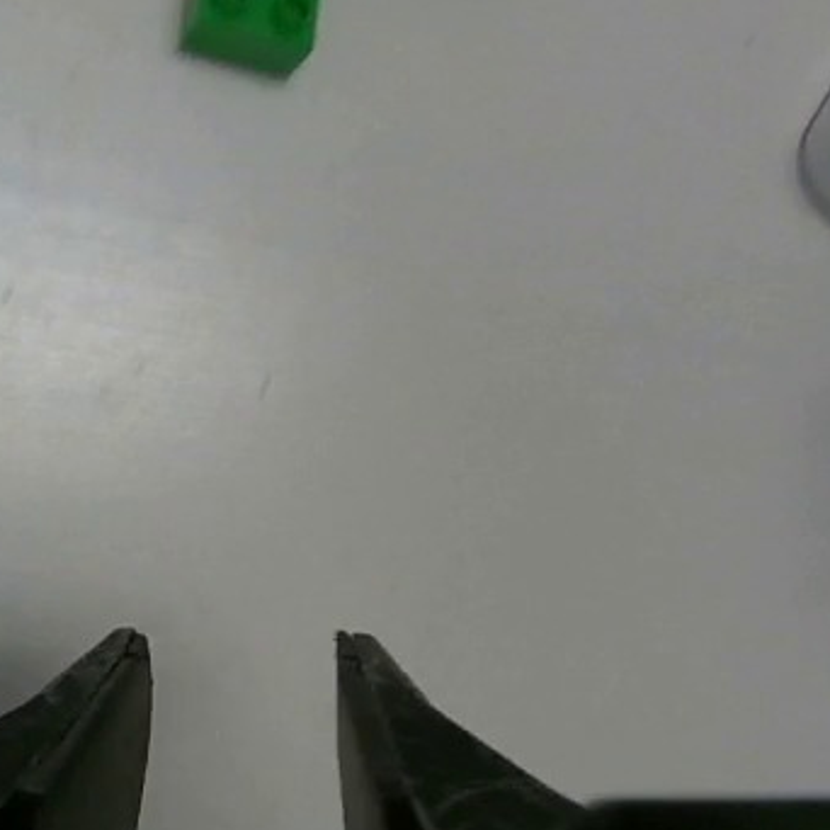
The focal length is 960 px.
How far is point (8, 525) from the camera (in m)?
0.24
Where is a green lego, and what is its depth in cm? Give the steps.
Position in the image: (253, 3)
Edge pixels: (188, 2), (316, 16)
Size in pixels = √((316 − 188)² + (16 − 2)²) = 129 px
True size ≈ 3.3 cm
Distance = focal length × true size ÷ size in pixels = 960 × 3.3 ÷ 129 = 24.6 cm
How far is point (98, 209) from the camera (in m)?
0.25
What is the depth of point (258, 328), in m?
0.26
